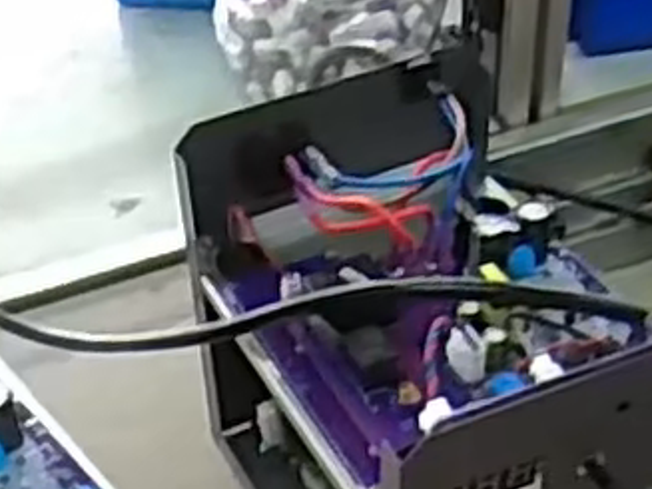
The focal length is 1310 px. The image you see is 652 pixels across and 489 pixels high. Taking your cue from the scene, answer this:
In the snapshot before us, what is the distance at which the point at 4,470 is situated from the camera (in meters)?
0.483

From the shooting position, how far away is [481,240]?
0.550 m

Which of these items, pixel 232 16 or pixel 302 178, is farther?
pixel 232 16

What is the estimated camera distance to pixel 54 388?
0.705 meters

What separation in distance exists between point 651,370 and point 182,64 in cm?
61.6

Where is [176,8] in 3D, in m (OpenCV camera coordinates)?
(-0.117, -0.183, 1.030)

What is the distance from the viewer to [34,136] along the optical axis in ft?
3.049

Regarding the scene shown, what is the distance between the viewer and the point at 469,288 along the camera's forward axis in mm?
534

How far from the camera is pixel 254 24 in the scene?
0.846 metres

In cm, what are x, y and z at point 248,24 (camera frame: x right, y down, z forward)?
(-5.1, -14.1, 85.5)

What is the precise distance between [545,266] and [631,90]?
39.6cm

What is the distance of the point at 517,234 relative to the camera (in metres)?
0.554

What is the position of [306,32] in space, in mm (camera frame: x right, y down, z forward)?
(-13, -130, 823)

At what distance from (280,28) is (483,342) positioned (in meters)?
0.369

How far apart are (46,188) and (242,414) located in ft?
0.945

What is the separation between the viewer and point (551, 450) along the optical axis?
1.521 ft

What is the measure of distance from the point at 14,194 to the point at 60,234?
64 millimetres

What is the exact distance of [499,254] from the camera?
21.58 inches

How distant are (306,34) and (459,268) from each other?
31.1 cm
